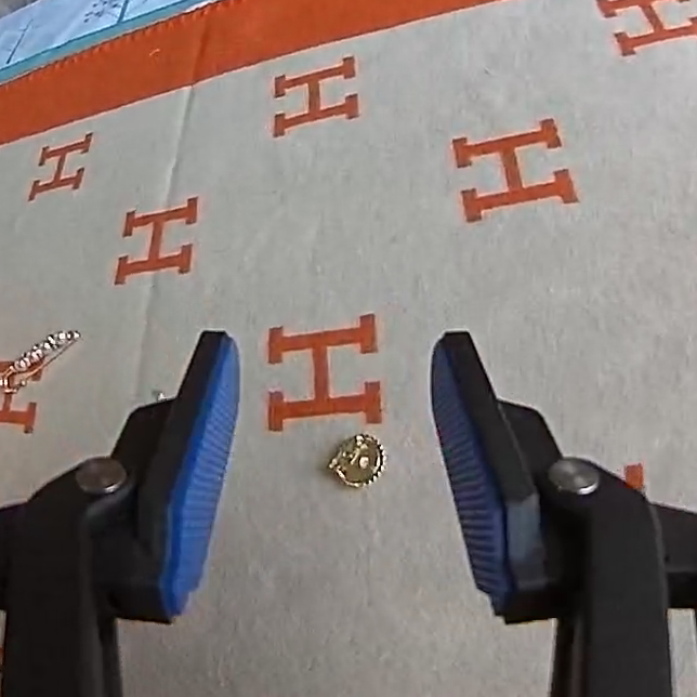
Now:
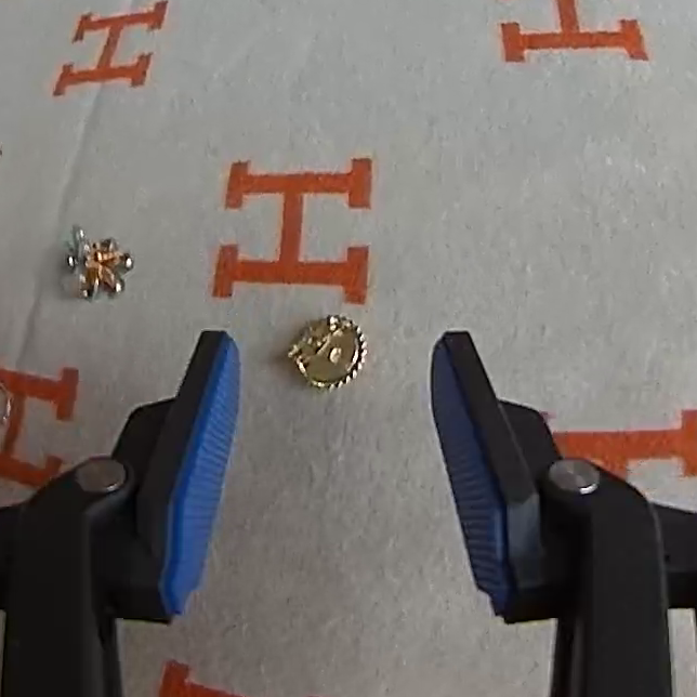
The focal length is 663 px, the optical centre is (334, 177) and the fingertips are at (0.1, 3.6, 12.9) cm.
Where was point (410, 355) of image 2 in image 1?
[418, 456]
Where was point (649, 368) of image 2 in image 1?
[595, 442]
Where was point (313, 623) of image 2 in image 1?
[372, 657]
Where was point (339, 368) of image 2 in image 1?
[368, 471]
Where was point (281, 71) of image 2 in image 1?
[298, 251]
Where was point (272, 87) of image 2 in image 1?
[292, 265]
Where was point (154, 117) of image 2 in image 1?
[202, 297]
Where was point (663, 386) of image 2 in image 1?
[607, 454]
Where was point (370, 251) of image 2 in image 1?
[381, 384]
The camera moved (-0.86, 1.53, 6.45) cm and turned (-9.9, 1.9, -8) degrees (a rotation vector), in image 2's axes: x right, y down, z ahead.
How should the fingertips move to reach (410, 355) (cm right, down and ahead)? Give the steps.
Match in image 1: (418, 456)
Lens distortion: large, but it mostly cancels out here
With the camera's turn undone = (418, 456) rotated by (9.9, -1.9, 8) degrees = (362, 336)
Parallax in x = 362 − 410 = -48 px
Pixels from centre = 362 − 334 = 28 px
Depth = (focal length × move right − pixels from centre × move ahead) ÷ parallax = (663 × (-0.86) − 28 × 6.45) ÷ (-48) = (-570.18 − 180.6) ÷ (-48) = -750.78 ÷ (-48) = 15.6 cm
Right of the camera ≈ 1.9 cm
Down from the camera ≈ 4.3 cm
From the fingertips = (right, down, depth) − fingertips = (1.9, 4.3, 15.6) − (0.1, 3.6, 12.9) = (1.8, 0.7, 2.7) cm
Between the fingers? no
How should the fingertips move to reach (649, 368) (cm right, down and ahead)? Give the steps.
Match in image 1: (595, 442)
Lens distortion: large, but it mostly cancels out here
With the camera's turn undone = (595, 442) rotated by (9.9, -1.9, 8) degrees = (528, 344)
Parallax in x = 528 − 649 = -121 px
Pixels from centre = 528 − 334 = 194 px
Depth = (focal length × move right − pixels from centre × move ahead) ÷ parallax = (663 × (-0.86) − 194 × 6.45) ÷ (-121) = (-570.18 − 1251.3) ÷ (-121) = -1821.48 ÷ (-121) = 15.1 cm
Right of the camera ≈ 8.1 cm
Down from the camera ≈ 4.8 cm
From the fingertips = (right, down, depth) − fingertips = (8.1, 4.8, 15.1) − (0.1, 3.6, 12.9) = (8.0, 1.2, 2.2) cm
Between the fingers? no
